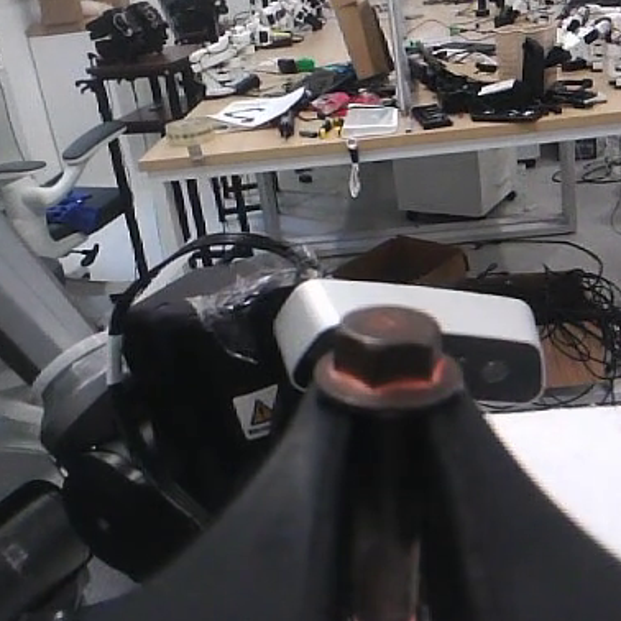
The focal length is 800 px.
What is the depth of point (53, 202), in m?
2.45
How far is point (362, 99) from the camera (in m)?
2.09
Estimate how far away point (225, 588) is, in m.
0.07
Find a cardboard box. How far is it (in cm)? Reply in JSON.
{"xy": [404, 260], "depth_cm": 244.8}
